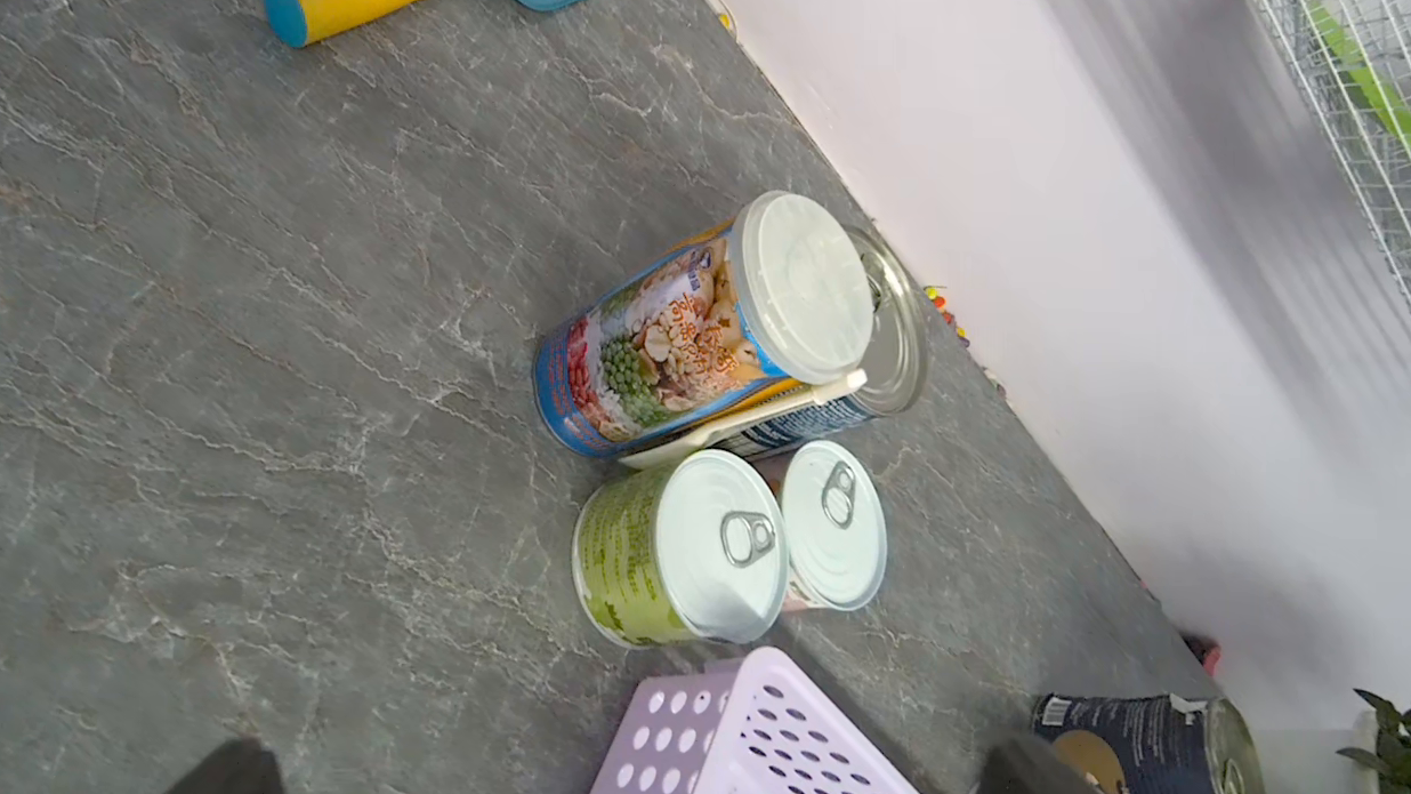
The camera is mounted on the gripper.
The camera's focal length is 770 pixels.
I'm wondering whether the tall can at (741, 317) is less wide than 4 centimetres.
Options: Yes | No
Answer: No
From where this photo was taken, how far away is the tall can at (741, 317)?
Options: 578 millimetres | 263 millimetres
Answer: 263 millimetres
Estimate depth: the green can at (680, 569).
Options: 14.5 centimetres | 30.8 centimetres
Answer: 30.8 centimetres
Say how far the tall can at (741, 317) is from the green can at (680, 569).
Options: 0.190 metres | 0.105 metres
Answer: 0.105 metres
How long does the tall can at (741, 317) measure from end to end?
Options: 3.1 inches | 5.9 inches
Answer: 5.9 inches
